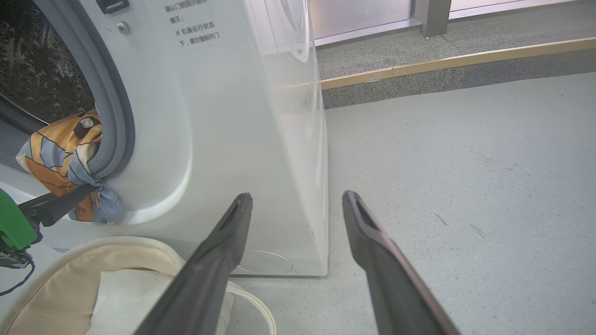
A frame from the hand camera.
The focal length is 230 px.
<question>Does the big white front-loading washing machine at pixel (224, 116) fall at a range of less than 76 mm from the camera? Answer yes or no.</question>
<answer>No</answer>
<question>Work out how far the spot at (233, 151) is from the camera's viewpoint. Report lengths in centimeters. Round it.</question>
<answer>I'd estimate 22 cm.</answer>
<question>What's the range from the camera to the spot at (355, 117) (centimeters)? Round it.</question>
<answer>That's 83 cm.</answer>
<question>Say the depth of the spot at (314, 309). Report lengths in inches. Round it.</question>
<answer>16 in from the camera.</answer>
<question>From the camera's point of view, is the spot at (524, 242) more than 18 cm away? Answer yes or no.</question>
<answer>Yes</answer>
